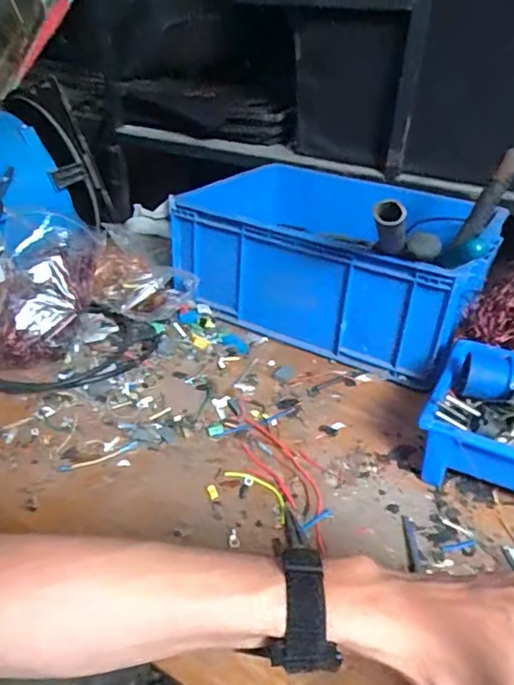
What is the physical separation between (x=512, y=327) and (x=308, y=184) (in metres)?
0.547

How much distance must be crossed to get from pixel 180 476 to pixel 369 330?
0.356 m

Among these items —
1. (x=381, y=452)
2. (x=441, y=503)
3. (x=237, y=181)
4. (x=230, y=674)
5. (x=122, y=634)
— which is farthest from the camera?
(x=237, y=181)

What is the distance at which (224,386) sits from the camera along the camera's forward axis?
0.787 metres

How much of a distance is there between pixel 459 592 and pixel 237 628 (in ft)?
0.411

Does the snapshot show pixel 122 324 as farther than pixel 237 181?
No

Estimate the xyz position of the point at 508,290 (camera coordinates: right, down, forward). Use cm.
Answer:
(35.9, -7.5, 78.0)

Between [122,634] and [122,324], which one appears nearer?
[122,634]

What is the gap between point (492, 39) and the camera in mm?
955

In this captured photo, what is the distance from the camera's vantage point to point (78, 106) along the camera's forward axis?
211.6 centimetres

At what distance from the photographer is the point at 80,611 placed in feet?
0.948

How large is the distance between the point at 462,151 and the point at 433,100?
0.112m

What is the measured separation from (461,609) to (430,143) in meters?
0.962

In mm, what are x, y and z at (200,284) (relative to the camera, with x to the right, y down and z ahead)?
(-96, -98, 923)

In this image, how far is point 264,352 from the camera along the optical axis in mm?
870

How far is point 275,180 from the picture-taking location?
114.3 centimetres

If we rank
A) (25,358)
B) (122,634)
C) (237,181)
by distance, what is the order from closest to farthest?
(122,634) < (25,358) < (237,181)

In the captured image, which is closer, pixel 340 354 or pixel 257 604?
pixel 257 604

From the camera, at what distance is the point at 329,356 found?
0.864 meters

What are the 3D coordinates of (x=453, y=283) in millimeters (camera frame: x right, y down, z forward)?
(255, -76, 704)

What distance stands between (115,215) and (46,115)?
0.292 meters

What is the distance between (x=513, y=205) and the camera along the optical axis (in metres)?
1.016

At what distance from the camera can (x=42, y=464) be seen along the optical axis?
25.58 inches
